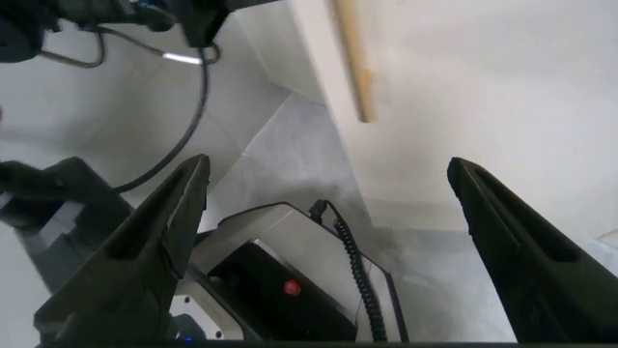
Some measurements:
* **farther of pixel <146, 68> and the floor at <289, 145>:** The floor at <289, 145>.
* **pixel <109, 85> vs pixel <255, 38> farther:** Pixel <255, 38>.
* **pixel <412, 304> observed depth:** 69.6 cm.
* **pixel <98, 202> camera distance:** 48.4 cm.
